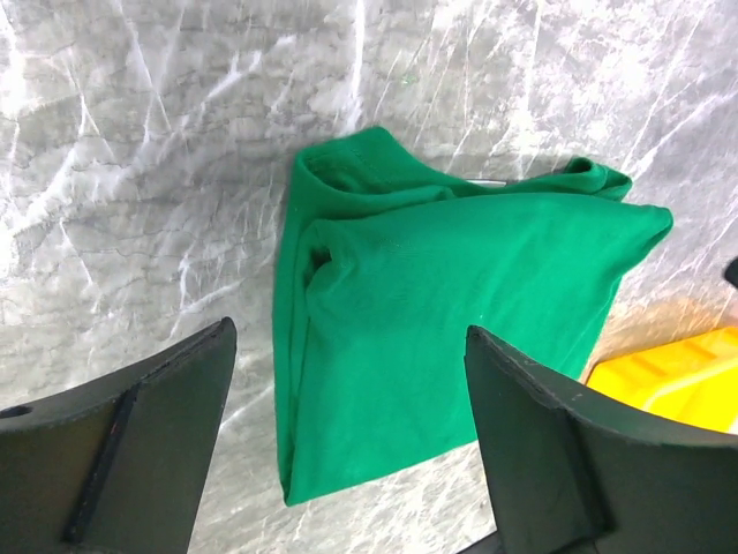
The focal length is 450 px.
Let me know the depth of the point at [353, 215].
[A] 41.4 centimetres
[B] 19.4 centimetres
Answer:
[B] 19.4 centimetres
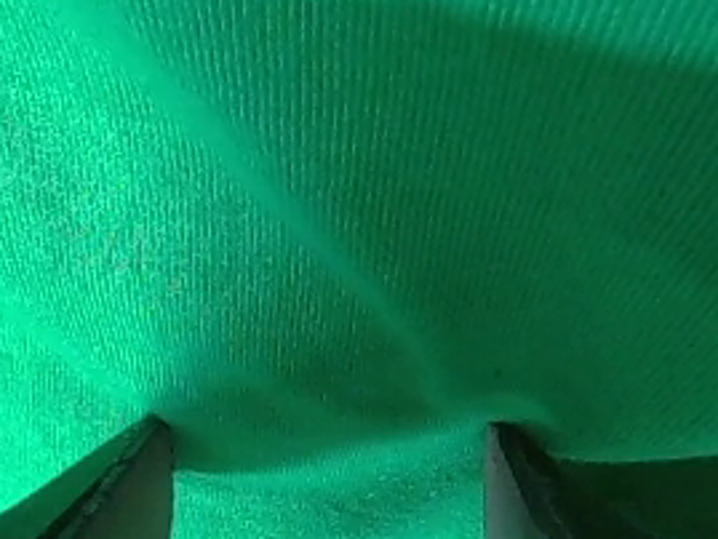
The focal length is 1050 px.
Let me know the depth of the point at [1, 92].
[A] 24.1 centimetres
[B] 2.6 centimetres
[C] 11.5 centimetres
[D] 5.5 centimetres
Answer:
[C] 11.5 centimetres
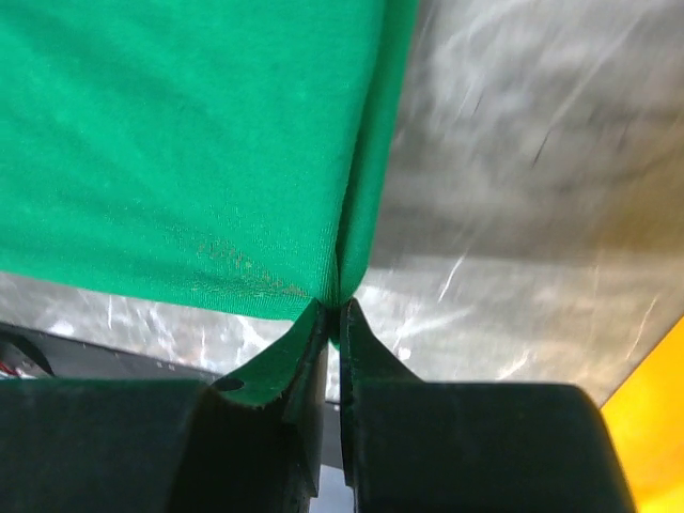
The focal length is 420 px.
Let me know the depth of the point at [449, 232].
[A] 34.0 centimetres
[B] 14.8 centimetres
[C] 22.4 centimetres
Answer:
[B] 14.8 centimetres
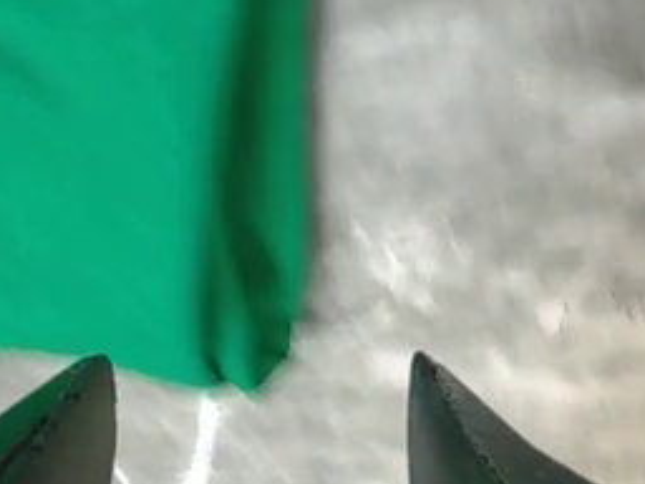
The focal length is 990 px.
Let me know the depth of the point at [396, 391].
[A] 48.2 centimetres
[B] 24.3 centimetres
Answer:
[B] 24.3 centimetres
